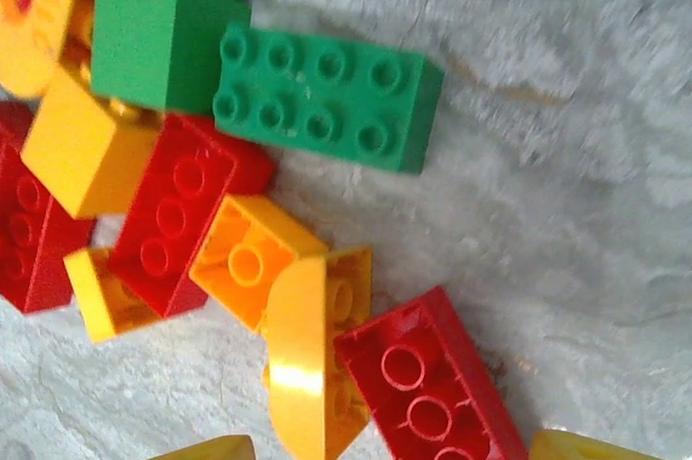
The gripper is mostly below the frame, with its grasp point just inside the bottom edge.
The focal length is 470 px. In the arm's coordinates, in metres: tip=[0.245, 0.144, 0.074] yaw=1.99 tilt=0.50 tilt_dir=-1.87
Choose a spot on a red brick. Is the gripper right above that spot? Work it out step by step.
Red brick: pixel (433, 409)
Spot straight below the gripper: (449, 386)
Gap right in the image: about -0.006 m
Gap up in the image: about -0.008 m
Image right, in the arm's axes = (cos(yaw), sin(yaw)) = (cos(1.99), sin(1.99)) = (-0.407, 0.913)
Image up, in the arm's axes = (-sin(yaw), cos(yaw)) = (-0.913, -0.407)
Move = gap right * image right + gap up * image up = -0.006 * (-0.407, 0.913) + (-0.008) * (-0.913, -0.407) = (0.010, -0.002) m
New position = tip + move = (0.245, 0.144) + (0.010, -0.002) = (0.255, 0.142) m
Length of the move = sqrt(0.010^2 + (-0.002)^2) = 0.010 m
Lined up (within 0.02 m)? 0.010 < 0.02, so yes
